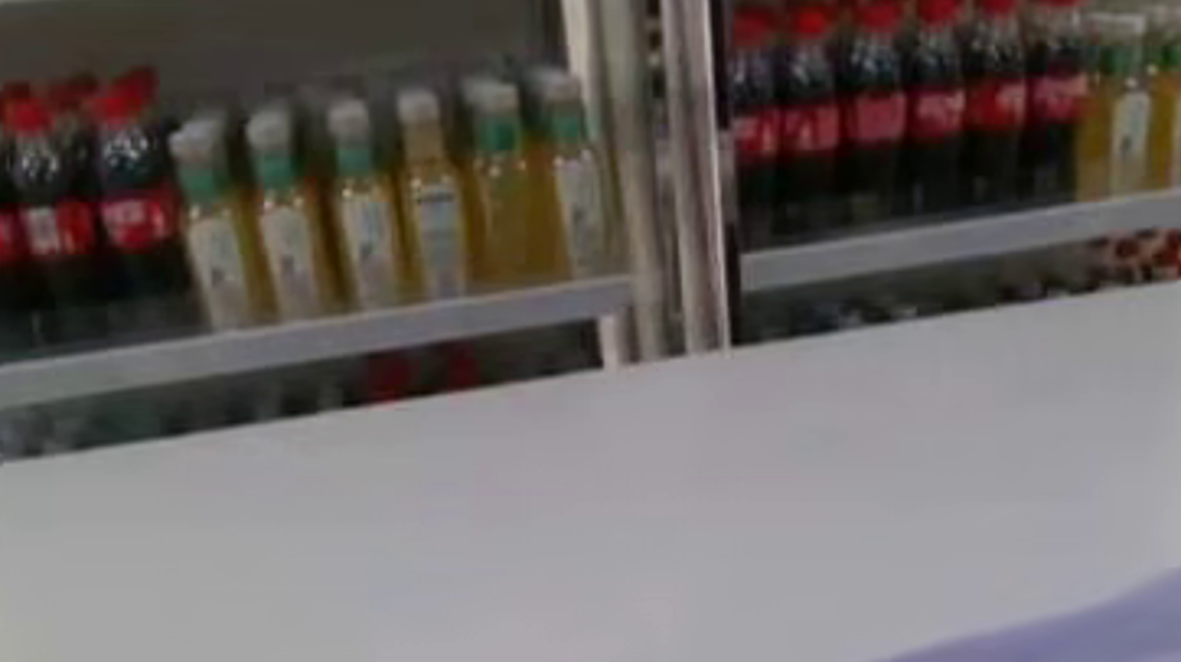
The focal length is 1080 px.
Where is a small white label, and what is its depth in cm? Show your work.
Pixel: (285, 226)
Edge pixels: (283, 211), (300, 317)
Size in pixels = sqrt((300 - 283)^2 + (317 - 211)^2) = 107 px
Real size ≈ 10.4 cm
Depth = focal length * real size / size in pixels = 1080 * 10.4 / 107 = 105.0 cm
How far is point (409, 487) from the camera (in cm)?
47.2
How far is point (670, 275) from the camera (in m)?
1.033
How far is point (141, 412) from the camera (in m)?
1.288
